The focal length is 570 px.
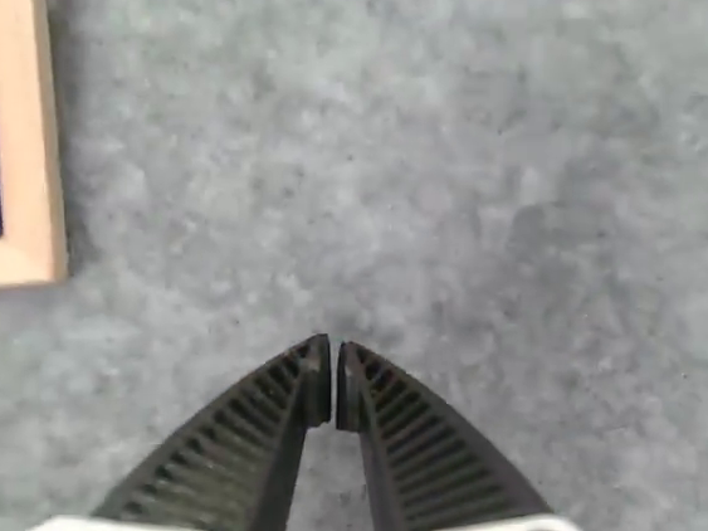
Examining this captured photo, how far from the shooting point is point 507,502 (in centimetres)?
8.3

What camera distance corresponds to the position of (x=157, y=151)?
0.437 feet

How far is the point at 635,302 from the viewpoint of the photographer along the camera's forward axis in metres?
0.150

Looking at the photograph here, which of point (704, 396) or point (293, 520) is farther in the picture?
point (704, 396)

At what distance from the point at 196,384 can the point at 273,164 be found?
5.4cm

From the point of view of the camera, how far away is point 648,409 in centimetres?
14.8

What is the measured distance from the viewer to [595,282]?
149 millimetres

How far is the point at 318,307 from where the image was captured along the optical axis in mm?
136

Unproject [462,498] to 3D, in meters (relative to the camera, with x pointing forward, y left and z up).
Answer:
(0.084, -0.016, -0.034)

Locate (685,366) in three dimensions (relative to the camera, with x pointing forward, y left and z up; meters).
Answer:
(0.151, -0.088, -0.027)

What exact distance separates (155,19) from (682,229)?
0.146 metres

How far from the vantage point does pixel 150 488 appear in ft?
0.276

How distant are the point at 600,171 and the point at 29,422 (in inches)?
5.88

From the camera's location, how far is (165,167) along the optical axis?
0.133 m

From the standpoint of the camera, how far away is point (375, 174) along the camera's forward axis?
14.2 cm

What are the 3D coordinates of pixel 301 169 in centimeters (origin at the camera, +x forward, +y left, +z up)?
(13.9, 1.3, 2.3)

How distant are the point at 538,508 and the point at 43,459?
0.100m

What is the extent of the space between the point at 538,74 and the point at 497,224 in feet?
0.141

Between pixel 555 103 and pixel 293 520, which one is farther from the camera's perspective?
pixel 555 103

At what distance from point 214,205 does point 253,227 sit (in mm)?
10
